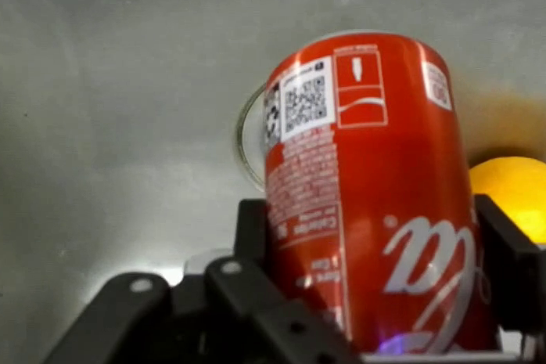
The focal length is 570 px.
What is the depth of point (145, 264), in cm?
38.3
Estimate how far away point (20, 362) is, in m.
0.312
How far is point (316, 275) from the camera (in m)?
0.130
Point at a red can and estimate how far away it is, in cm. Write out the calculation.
Position in the image: (371, 149)
Edge pixels: (267, 215), (469, 182)
Size in pixels = sqrt((469 - 267)**2 + (215 - 182)**2) = 205 px
Real size ~ 5.1 cm
Depth = focal length * real size / size in pixels = 570 * 5.1 / 205 = 14.2 cm
